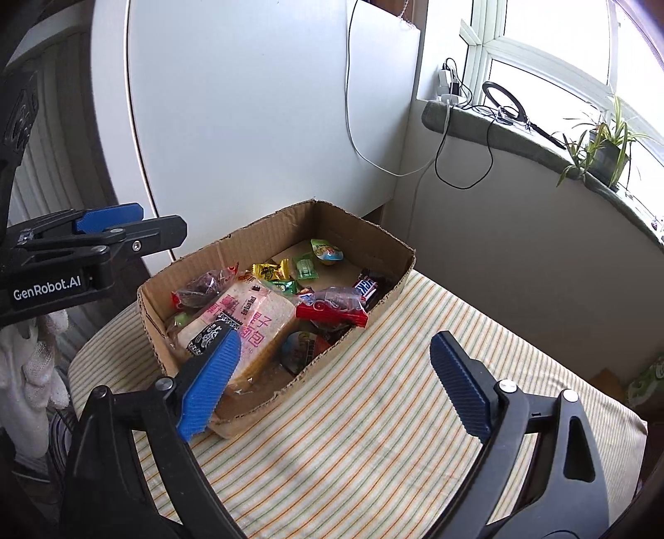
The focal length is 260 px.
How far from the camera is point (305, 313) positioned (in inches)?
7.70

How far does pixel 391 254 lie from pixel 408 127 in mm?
478

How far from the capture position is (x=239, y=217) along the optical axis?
14.07 inches

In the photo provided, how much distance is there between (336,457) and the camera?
16.5 cm

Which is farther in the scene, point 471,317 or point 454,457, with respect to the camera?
point 471,317

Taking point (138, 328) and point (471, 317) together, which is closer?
point (138, 328)

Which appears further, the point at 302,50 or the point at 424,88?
the point at 424,88

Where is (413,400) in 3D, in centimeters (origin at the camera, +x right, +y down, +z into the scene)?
(7.5, 13.0, 20.7)

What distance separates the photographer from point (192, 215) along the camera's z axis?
291 millimetres

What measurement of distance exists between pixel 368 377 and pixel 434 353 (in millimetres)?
139

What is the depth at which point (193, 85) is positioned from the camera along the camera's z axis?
19.7 cm

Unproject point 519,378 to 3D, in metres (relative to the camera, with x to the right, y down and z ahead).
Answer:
(0.216, 0.135, 0.215)

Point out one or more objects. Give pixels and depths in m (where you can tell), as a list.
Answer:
- red-edged packet (332, 309): 0.194 m
- white wall panel (249, 104): 0.268 m
- small jelly cup (328, 253): 0.310 m
- dark chocolate bar (367, 288)
- striped tablecloth (374, 415): 0.196 m
- cardboard box (382, 305): 0.220 m

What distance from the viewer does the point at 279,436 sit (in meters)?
0.17

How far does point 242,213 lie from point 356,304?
0.806ft

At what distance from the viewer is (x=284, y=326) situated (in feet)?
0.69

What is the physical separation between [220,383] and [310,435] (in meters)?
0.14

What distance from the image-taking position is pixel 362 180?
1.862 feet
